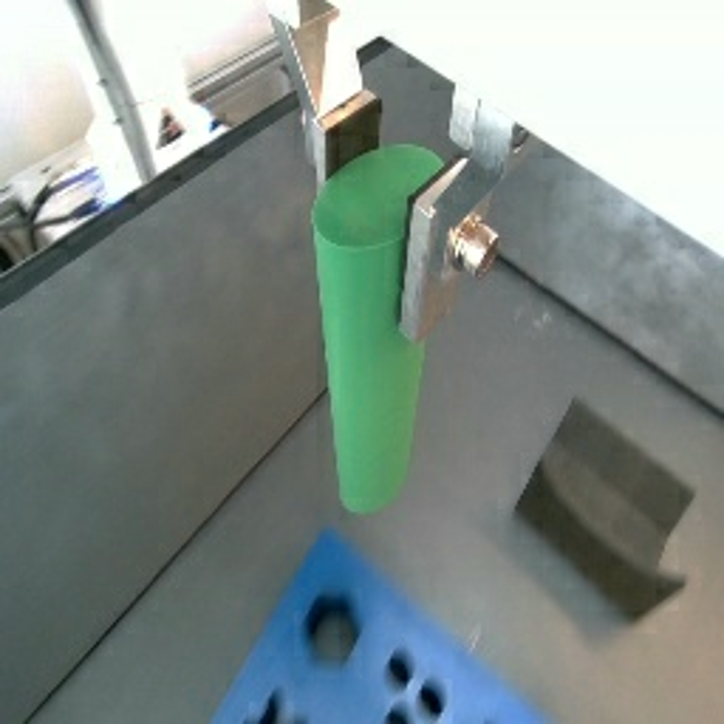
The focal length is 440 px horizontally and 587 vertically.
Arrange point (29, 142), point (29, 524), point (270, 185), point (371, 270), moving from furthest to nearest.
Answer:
point (29, 142) → point (270, 185) → point (29, 524) → point (371, 270)

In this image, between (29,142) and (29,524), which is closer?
(29,524)

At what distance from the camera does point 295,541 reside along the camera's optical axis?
417mm

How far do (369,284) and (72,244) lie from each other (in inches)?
13.62

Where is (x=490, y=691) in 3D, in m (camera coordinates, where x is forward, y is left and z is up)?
(0.315, -0.098, -0.176)

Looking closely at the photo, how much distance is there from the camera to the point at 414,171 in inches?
5.58

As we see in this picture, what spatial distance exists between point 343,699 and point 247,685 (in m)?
0.07

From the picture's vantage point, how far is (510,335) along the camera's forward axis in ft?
1.77

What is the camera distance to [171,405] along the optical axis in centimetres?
40.2

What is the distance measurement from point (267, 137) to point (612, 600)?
18.25 inches

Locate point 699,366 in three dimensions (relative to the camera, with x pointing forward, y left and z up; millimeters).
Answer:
(486, -384, -1)

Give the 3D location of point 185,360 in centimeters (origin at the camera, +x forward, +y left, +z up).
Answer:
(40.9, 15.6, 0.3)

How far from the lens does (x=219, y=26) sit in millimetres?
834

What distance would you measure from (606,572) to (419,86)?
18.11 inches

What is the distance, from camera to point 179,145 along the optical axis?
21.63 inches

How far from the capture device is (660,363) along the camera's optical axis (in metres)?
0.50

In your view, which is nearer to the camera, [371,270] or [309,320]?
[371,270]

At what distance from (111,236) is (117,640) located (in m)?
0.26

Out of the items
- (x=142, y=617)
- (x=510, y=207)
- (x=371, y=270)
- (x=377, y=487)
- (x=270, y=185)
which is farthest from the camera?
(x=510, y=207)

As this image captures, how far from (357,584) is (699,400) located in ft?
1.37

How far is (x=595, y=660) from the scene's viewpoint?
36.9 centimetres

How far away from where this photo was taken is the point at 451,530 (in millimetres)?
423
